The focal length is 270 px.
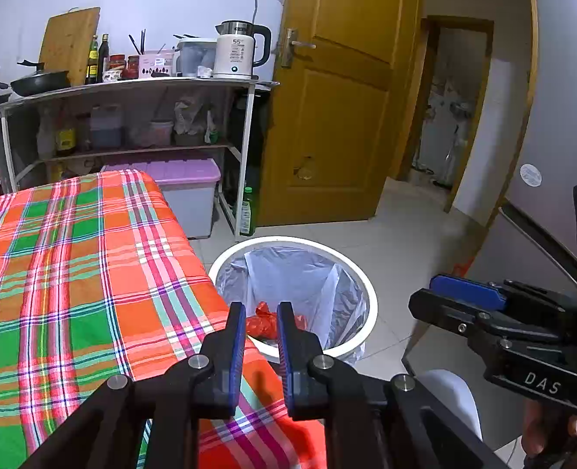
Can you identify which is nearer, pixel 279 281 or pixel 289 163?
pixel 279 281

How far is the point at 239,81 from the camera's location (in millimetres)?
823

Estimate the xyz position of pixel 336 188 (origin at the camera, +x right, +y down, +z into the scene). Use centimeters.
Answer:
(26.8, -25.4, 145.1)

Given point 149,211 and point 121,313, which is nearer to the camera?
point 121,313

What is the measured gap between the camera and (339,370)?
7.3 centimetres

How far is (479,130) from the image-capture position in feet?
5.877

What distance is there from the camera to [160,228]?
342 millimetres

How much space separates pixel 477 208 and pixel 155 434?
2723 millimetres

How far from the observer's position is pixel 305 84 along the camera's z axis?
3.450 ft

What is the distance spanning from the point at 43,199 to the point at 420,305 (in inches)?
23.10

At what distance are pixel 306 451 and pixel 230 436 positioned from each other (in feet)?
0.191

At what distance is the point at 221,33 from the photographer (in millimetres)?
748

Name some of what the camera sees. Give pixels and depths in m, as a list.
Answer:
- closed yellow-brown wooden door (336, 111): 1.192 m

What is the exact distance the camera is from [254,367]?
0.206 meters

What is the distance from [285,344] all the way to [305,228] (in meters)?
1.377

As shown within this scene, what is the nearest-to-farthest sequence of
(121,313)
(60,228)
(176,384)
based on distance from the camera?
(176,384) < (121,313) < (60,228)

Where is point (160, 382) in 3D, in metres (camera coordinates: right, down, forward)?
(-0.039, 0.046, 0.067)

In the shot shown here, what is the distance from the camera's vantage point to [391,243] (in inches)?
59.39
